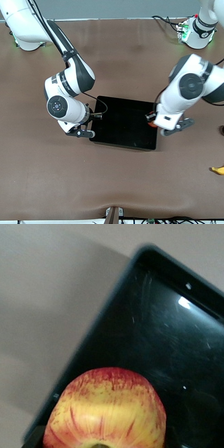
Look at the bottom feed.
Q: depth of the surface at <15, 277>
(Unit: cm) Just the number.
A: 33.8
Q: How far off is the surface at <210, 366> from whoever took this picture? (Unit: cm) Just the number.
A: 35.9
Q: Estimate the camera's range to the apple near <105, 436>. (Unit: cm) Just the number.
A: 12.1
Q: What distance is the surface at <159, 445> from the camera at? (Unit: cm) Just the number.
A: 12.7
